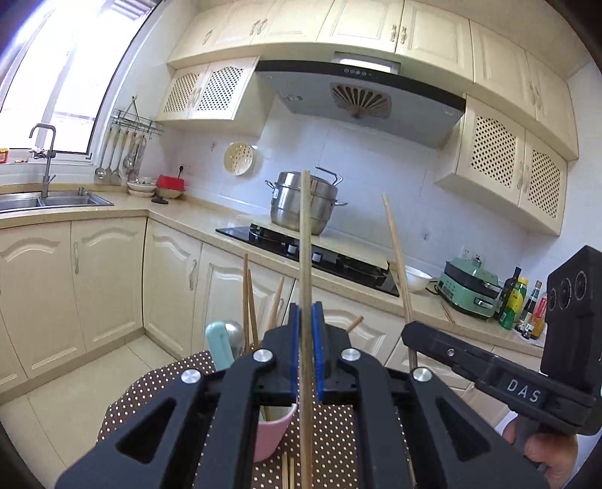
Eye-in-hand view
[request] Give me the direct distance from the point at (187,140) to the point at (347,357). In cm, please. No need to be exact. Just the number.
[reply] 189
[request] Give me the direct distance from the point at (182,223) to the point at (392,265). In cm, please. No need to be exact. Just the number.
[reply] 103
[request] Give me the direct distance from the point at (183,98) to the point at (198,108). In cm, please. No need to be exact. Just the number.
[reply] 20
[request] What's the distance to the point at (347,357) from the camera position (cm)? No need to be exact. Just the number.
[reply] 7
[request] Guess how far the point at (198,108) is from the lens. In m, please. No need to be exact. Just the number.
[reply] 1.10
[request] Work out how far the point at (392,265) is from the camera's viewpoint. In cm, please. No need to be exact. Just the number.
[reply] 115
